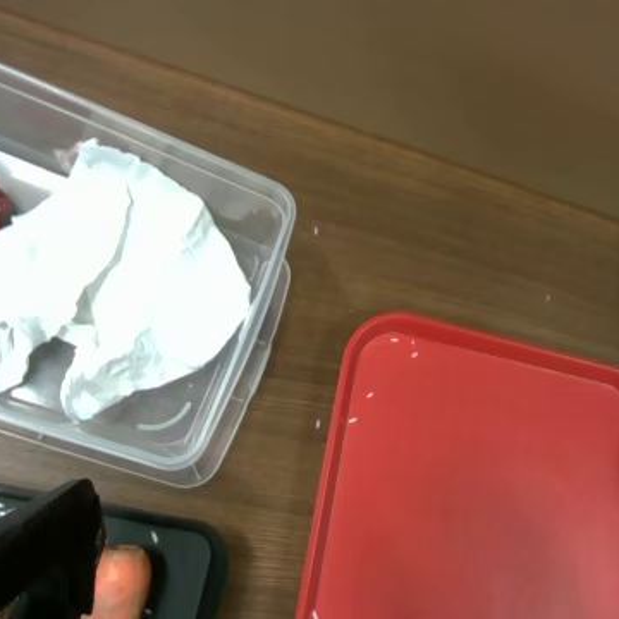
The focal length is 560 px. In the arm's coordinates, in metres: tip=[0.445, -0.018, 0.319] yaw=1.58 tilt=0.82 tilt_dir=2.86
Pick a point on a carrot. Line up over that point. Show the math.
Carrot: pixel (122, 583)
Spot straight below the gripper: (237, 496)
Offset right in the picture ≈ -0.065 m
Offset up in the picture ≈ -0.049 m
Picture right, in the arm's axes = (cos(yaw), sin(yaw)) = (cos(1.58), sin(1.58)) = (-0.009, 1.000)
Picture up, in the arm's axes = (-sin(yaw), cos(yaw)) = (-1.000, -0.009)
Move = offset right · picture right + offset up · picture up = -0.065 · (-0.009, 1.000) + (-0.049) · (-1.000, -0.009) = (0.050, -0.065) m
Target = tip + move = (0.445, -0.018) + (0.050, -0.065) = (0.495, -0.083) m
Distance to move = √(0.050² + (-0.065)²) = 0.082 m
Lined up before the move (within 0.02 m)? 0.082 ≥ 0.02, so no
